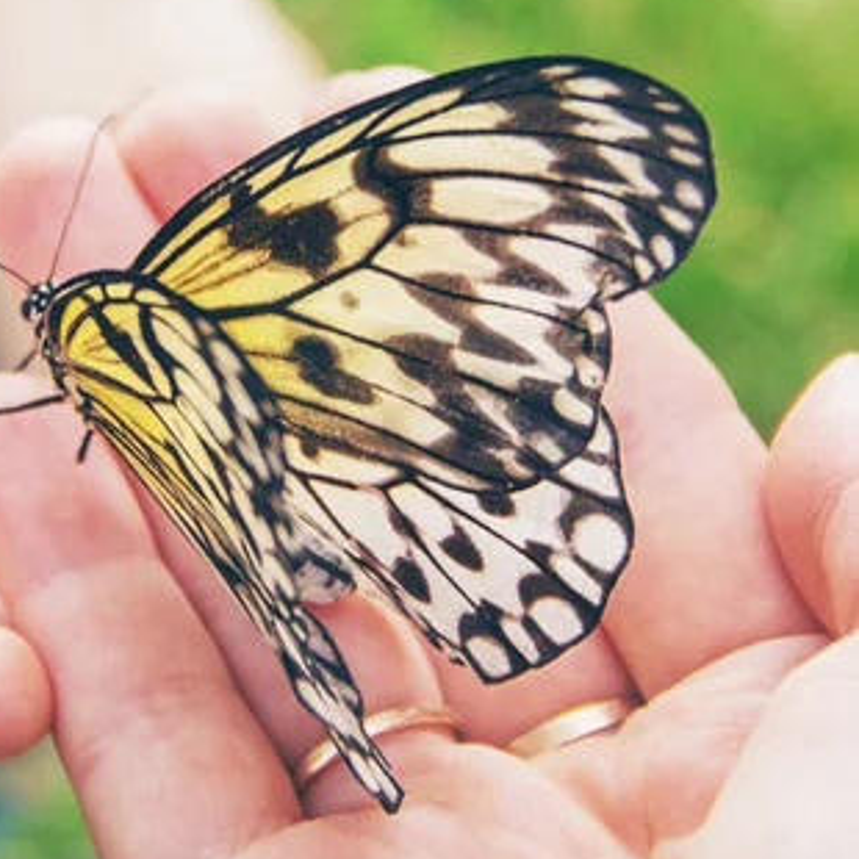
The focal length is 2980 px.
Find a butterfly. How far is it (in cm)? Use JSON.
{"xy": [397, 361], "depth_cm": 32.7}
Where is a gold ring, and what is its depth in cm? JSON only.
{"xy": [375, 732], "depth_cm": 33.1}
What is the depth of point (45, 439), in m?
0.347
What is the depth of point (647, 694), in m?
0.337
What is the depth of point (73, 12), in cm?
46.3
